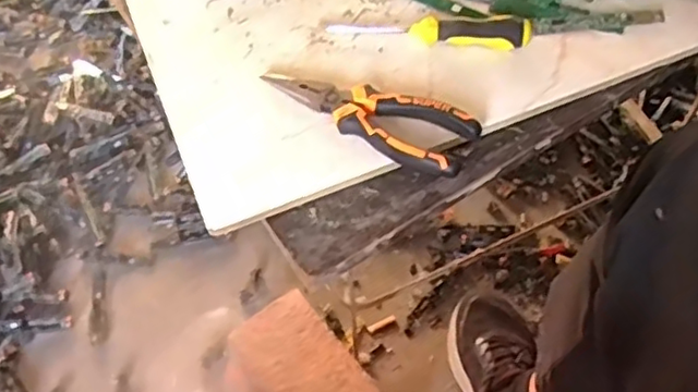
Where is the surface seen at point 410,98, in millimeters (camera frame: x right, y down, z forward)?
(41, -65, 462)

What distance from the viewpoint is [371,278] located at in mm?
875

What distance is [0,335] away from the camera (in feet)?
2.742

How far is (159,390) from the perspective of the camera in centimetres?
81.4

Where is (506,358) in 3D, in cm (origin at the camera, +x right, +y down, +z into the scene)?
(16.5, 17.1, 72.2)

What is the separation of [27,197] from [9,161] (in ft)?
0.227

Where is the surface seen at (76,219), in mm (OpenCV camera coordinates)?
(-367, 32, 928)

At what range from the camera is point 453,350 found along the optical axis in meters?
0.804

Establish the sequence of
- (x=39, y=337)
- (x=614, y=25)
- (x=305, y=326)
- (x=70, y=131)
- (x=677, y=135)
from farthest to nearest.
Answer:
(x=70, y=131) > (x=39, y=337) > (x=305, y=326) > (x=614, y=25) > (x=677, y=135)

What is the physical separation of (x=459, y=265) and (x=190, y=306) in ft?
1.125

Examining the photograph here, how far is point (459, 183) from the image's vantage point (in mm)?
455

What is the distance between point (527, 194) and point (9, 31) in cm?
84.1

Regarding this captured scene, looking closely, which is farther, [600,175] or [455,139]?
[600,175]

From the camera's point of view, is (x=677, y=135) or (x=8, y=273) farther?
(x=8, y=273)

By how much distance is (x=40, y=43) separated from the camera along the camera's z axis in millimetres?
1084

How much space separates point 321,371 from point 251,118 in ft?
1.144

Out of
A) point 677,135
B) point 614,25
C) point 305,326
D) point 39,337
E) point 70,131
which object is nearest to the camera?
point 677,135

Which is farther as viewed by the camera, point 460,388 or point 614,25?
point 460,388

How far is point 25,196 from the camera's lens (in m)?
0.913

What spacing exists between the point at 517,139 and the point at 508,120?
1.5 centimetres

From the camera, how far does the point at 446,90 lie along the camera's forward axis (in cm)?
47.7

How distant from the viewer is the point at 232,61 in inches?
19.85

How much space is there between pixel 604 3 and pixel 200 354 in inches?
23.39
